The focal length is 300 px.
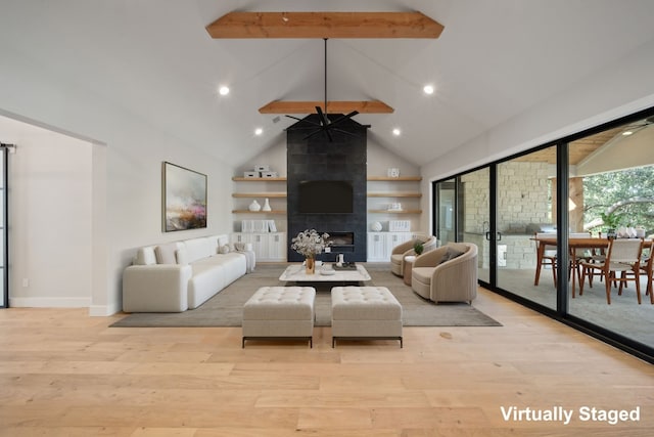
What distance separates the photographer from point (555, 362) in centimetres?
249

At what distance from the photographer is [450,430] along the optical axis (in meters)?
1.73

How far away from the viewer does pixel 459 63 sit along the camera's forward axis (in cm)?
381

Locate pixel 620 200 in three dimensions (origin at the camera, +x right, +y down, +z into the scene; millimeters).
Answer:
(3135, -196, 3219)

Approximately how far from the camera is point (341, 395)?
2055 millimetres

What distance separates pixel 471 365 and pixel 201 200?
5.50 m

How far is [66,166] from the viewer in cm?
402

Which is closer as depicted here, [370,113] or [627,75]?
[627,75]

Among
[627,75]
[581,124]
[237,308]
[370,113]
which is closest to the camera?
[627,75]

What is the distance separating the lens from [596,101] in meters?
2.84

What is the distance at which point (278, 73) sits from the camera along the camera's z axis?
5199 millimetres

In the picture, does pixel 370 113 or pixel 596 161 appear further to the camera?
pixel 370 113

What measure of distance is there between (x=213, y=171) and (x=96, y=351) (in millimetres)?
4767

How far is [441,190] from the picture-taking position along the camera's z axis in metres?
7.40

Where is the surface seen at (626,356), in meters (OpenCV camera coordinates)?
(2.57, 1.18, 2.58)

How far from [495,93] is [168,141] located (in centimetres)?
495

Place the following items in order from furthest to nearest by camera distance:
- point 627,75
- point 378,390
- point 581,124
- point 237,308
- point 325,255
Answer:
point 325,255, point 237,308, point 581,124, point 627,75, point 378,390

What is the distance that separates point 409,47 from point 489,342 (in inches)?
146

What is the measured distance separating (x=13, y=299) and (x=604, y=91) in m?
7.19

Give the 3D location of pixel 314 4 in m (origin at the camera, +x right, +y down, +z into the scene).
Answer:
(-0.15, -2.58, 3.64)

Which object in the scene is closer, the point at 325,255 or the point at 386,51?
the point at 386,51

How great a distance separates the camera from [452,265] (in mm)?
4039

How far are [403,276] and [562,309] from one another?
2.53 meters
